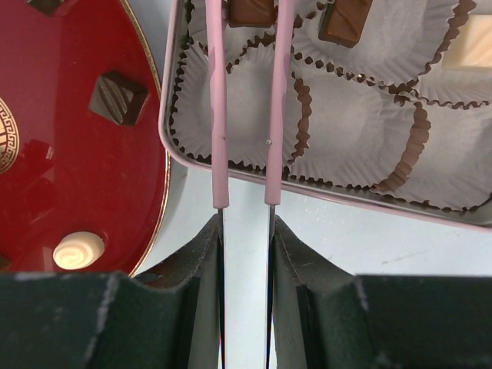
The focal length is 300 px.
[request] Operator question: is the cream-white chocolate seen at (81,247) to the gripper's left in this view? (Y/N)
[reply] Y
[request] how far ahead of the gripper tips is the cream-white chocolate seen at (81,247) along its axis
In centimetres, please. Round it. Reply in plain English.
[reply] The axial distance from the jaws to the cream-white chocolate seen at (81,247) is 2 centimetres.
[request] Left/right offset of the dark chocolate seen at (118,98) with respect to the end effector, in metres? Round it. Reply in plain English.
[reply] With respect to the gripper tips, the lateral displacement of the dark chocolate seen at (118,98) is 0.08 metres to the left.
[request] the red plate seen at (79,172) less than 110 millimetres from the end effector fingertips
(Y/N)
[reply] N
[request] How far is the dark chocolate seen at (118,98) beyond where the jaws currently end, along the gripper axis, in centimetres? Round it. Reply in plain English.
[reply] The axial distance from the jaws to the dark chocolate seen at (118,98) is 7 centimetres.
